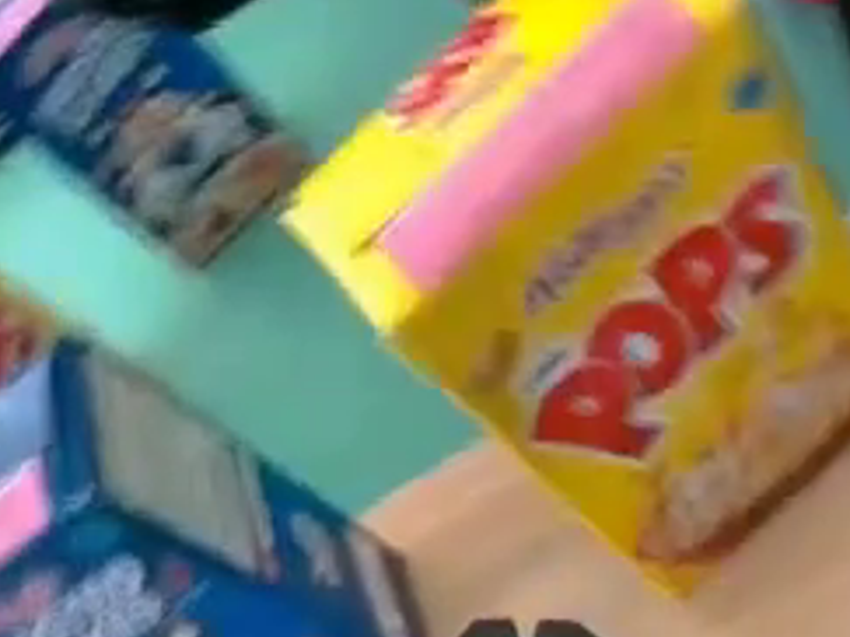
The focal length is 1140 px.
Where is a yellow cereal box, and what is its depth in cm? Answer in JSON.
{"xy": [571, 218], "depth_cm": 16.6}
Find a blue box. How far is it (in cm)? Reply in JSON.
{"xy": [106, 600], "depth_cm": 21.2}
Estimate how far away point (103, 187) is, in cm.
44.2
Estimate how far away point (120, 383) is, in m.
0.221
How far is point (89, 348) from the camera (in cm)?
21.7
